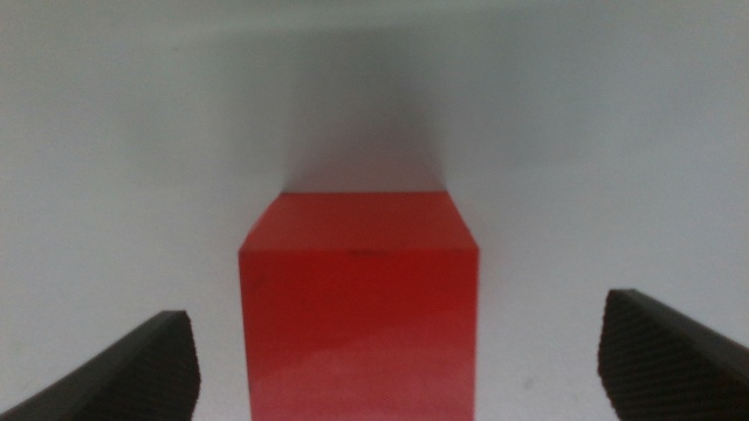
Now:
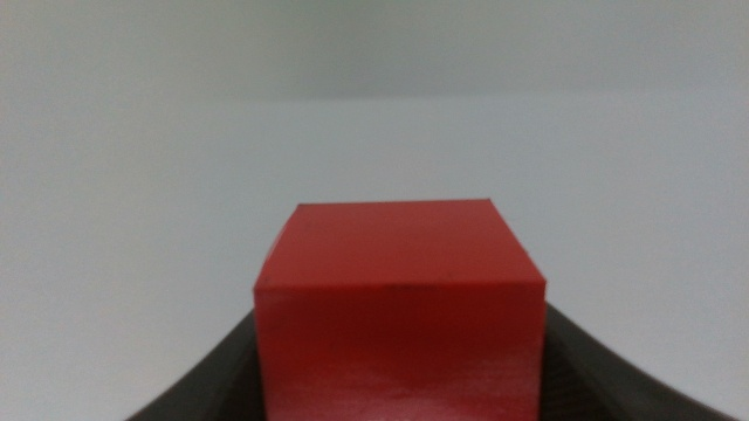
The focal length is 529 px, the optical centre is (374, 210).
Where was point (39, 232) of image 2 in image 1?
[145, 285]
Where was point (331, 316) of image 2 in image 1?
moved
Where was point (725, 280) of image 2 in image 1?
out of view
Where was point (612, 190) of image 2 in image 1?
out of view
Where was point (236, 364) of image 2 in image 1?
on the gripper
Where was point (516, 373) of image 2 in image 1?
on the gripper
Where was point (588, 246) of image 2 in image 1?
out of view
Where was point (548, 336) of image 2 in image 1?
on the gripper
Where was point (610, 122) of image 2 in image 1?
out of view
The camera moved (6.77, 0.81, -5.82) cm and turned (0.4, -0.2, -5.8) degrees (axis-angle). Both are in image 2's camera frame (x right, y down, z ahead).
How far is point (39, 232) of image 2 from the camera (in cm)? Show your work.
Same point in image 1: (145, 285)
Lens distortion: small
Without the rotation = (145, 285) rotated by (-0.4, 0.2, 5.8) degrees = (140, 265)
Parallax in x = 140 - 39 = 101 px
Pixels from centre = 140 - 374 = -234 px
Depth = (focal length · move right - pixels from centre · move ahead) / parallax = (529 · 6.77 - (-234) · (-5.82)) / 101 = (3581.33 - 1361.88) / 101 = 2219.45 / 101 = 22.0 cm
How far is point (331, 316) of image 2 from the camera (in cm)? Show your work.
Same point in image 1: it moved, so can't triangulate
Estimated depth ≈ 9.4 cm
